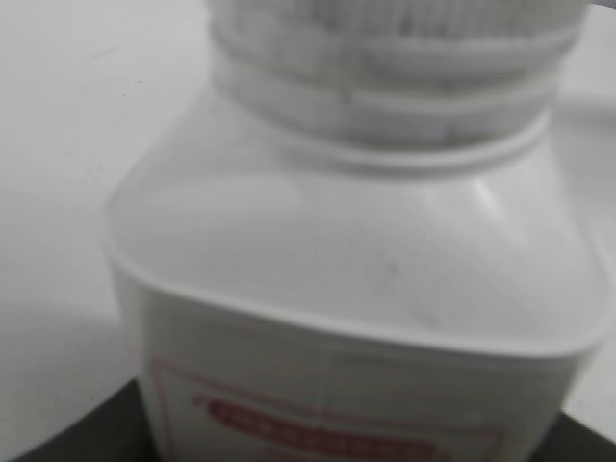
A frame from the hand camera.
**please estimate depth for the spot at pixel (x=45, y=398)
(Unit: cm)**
11.5 cm

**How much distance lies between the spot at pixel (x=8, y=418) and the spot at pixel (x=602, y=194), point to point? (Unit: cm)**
21.9 cm

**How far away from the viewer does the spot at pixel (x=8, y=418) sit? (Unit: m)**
0.111 m

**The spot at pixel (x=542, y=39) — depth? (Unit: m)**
0.331 m

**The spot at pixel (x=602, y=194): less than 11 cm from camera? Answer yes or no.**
no

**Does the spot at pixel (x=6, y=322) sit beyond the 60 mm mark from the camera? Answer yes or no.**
yes

